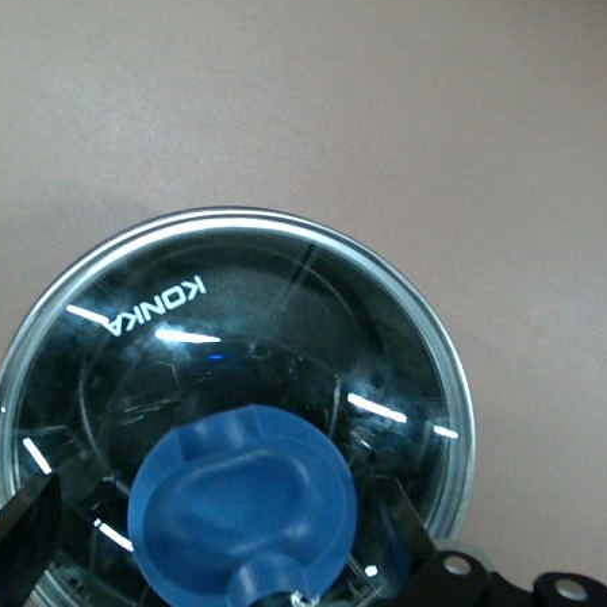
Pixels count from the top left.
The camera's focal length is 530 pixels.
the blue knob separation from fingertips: 31 mm
